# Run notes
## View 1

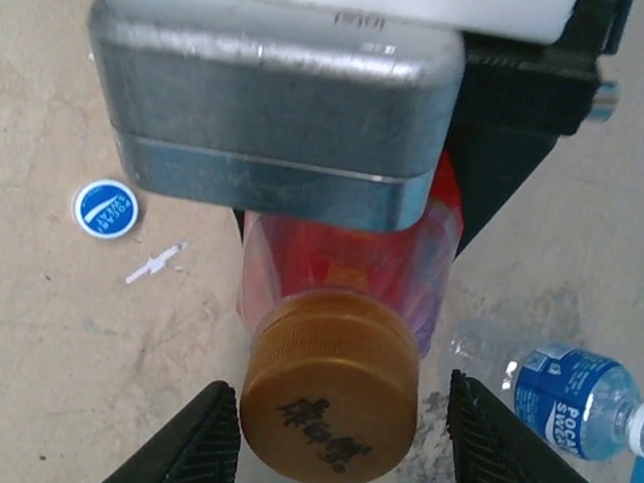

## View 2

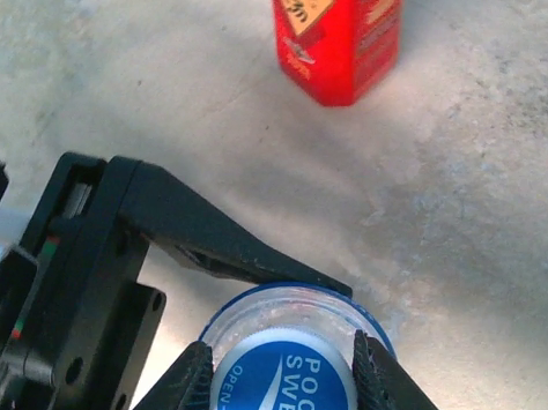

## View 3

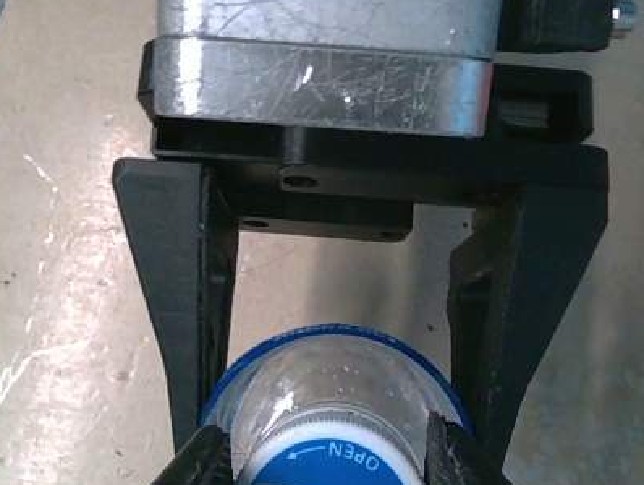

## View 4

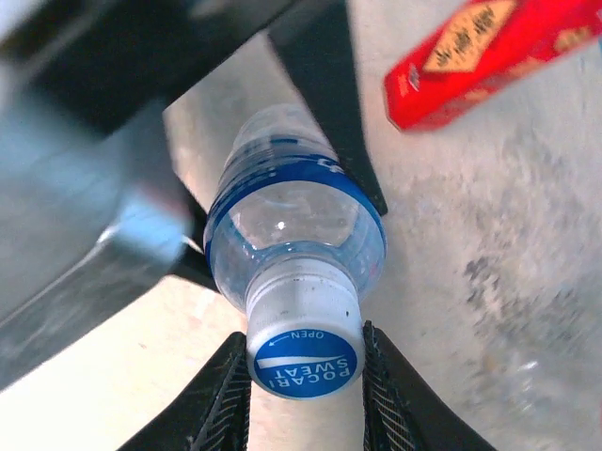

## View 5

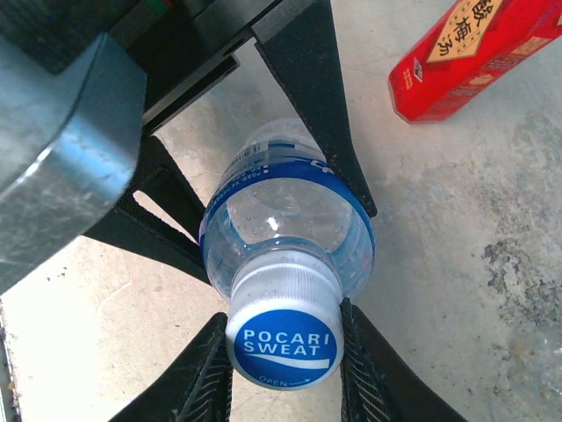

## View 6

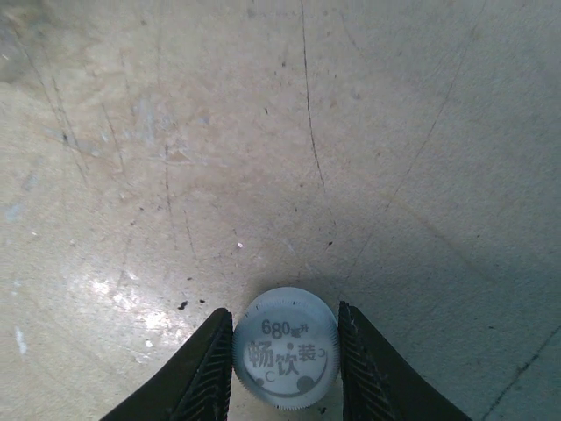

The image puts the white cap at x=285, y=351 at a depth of 9.0 cm.
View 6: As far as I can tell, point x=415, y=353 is 10.1 cm from the camera.
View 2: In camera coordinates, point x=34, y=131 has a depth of 30.7 cm.
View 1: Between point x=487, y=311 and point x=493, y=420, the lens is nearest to point x=493, y=420.
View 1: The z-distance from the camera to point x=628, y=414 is 29.5 cm.
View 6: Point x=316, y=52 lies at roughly 10.8 cm from the camera.
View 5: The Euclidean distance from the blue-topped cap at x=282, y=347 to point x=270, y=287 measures 1.5 cm.
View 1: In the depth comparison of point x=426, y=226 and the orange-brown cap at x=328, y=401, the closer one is the orange-brown cap at x=328, y=401.
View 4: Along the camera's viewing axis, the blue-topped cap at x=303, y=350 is 8.6 cm out.
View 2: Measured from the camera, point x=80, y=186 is 14.7 cm away.
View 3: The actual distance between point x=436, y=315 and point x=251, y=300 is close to 7.5 cm.
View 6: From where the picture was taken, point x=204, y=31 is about 11.3 cm away.
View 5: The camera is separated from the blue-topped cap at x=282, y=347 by 8.3 cm.
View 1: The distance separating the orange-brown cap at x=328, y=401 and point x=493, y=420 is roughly 2.8 cm.
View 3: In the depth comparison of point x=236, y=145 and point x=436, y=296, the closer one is point x=236, y=145.
